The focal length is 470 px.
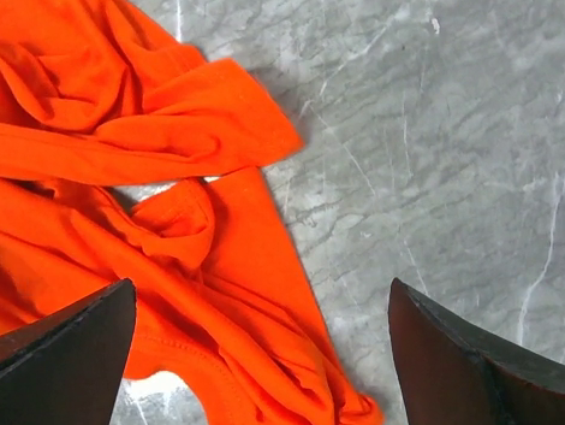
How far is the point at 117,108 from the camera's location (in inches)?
11.48

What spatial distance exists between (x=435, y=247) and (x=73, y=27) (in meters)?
0.259

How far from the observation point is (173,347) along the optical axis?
0.275 m

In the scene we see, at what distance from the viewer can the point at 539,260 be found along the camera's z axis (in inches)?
10.69

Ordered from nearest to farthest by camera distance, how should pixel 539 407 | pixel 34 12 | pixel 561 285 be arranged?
pixel 539 407 → pixel 561 285 → pixel 34 12

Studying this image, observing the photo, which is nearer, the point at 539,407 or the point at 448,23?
the point at 539,407

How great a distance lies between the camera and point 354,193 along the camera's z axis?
28.6cm

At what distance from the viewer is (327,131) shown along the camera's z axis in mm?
287

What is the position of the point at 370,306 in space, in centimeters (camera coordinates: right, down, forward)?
(5.4, 5.7, 28.7)

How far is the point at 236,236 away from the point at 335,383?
0.107 meters

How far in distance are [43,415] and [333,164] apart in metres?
0.222

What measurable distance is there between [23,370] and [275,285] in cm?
21.3

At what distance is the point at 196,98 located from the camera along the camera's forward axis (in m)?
0.268

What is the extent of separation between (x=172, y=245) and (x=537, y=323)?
0.713 ft

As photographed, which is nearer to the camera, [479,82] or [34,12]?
[479,82]

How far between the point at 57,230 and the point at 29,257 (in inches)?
0.91

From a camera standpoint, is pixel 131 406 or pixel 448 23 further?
pixel 131 406

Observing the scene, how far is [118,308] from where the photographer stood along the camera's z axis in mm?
134

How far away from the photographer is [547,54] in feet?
0.876

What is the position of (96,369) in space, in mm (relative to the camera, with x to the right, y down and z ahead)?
(-48, 40, 118)

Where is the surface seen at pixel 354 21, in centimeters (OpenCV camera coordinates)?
(4.2, -11.2, 28.3)

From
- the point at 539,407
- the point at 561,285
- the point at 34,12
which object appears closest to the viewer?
the point at 539,407

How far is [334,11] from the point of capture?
0.284 m
